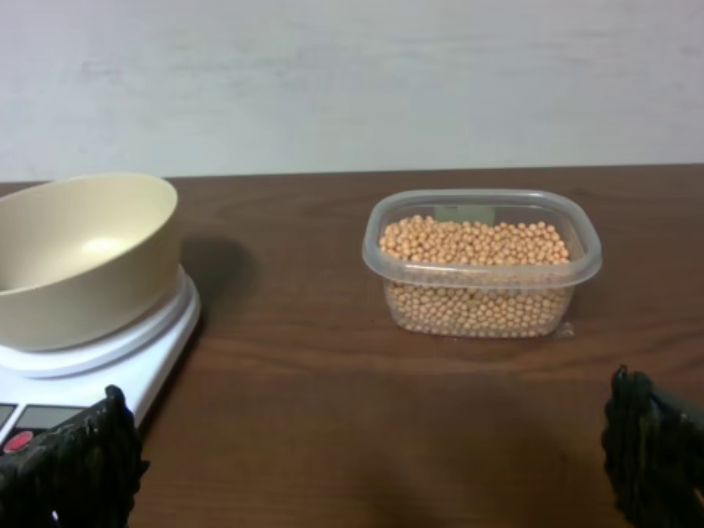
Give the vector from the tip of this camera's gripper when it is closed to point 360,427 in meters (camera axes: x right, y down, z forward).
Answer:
(0.004, 0.066, 0.198)

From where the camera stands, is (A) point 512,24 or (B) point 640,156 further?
(B) point 640,156

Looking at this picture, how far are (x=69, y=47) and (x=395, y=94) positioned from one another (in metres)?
0.399

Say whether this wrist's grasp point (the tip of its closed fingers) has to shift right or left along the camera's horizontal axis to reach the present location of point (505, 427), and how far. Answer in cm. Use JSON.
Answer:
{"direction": "right", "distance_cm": 9.1}

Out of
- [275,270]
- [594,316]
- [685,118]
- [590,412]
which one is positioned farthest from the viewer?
[685,118]

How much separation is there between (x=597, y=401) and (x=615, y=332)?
0.072m

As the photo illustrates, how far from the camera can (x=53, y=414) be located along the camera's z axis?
296 mm

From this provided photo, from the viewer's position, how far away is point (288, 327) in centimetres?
37.8

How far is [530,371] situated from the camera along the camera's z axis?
0.318 metres

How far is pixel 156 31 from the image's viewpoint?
0.555 metres

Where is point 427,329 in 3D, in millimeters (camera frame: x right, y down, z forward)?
(55, 47, 347)

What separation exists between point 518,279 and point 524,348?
0.231 ft

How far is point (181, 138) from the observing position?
624 mm

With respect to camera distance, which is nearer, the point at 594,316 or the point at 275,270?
the point at 594,316

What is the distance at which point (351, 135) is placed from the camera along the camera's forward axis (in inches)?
23.52

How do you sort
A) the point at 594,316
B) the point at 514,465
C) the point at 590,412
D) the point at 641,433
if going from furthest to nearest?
the point at 594,316 → the point at 590,412 → the point at 514,465 → the point at 641,433

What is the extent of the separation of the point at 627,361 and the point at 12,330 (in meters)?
0.389

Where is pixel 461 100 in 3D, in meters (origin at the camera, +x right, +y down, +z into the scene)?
(0.129, -0.193, 0.558)

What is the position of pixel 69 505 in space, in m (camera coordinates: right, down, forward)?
(-0.047, 0.041, 0.080)

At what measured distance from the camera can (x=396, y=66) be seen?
545 millimetres

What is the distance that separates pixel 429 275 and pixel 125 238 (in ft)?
0.865

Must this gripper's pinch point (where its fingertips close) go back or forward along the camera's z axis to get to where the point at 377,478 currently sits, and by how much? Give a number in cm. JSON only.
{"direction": "forward", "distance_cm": 16.9}

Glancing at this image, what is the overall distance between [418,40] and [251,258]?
30.5 cm

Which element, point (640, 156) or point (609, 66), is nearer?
point (609, 66)

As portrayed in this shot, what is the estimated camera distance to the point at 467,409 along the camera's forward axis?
29.7cm

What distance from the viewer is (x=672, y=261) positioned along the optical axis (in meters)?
0.406

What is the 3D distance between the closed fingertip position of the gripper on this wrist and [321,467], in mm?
197
